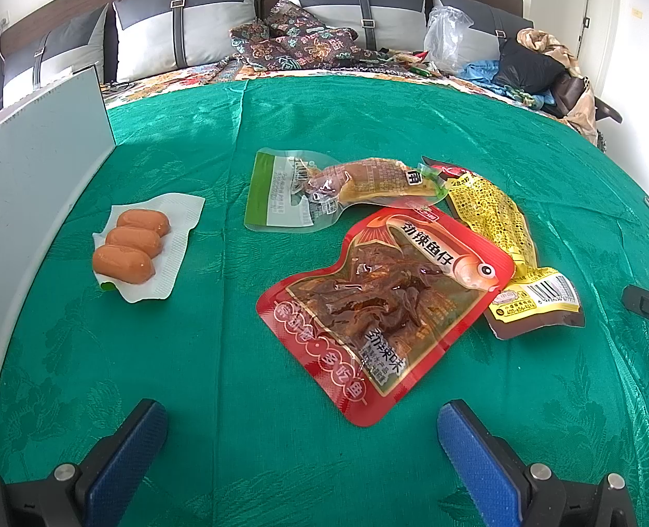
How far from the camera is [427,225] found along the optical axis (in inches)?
6.64

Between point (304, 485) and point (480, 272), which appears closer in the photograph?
point (304, 485)

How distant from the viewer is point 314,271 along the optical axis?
6.16 inches

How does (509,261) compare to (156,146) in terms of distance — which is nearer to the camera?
(509,261)

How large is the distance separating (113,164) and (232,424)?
10.88 inches

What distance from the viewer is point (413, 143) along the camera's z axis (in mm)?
280

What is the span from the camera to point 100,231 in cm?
18.0

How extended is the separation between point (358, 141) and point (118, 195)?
0.206 meters

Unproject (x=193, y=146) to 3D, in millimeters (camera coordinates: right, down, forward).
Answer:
(-116, -112, 263)

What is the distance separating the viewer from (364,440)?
102 mm

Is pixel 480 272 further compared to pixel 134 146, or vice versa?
pixel 134 146

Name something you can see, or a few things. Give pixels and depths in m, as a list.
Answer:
- white paper napkin (172, 245): 0.168 m
- green tablecloth (297, 499): 0.086 m
- red fish-snack packet (390, 307): 0.134 m
- yellow packet (499, 230): 0.175 m

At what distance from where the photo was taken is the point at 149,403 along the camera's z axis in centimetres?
9.3

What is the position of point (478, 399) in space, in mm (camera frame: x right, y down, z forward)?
(66, 54, 115)

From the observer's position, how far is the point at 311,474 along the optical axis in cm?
9.3

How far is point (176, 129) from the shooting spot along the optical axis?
29.7 centimetres

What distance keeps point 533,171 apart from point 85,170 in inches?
17.39

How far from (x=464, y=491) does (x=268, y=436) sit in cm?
7.8
